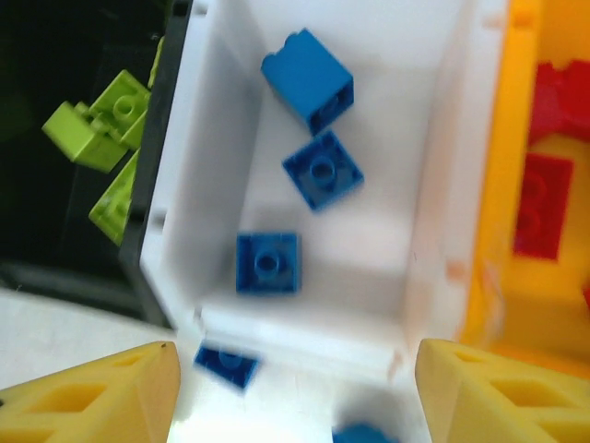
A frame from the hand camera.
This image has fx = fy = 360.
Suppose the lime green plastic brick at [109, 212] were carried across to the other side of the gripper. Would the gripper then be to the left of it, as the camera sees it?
Yes.
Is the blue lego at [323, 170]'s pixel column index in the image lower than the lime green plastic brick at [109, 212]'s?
No.
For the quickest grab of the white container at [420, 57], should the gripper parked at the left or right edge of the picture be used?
Right.
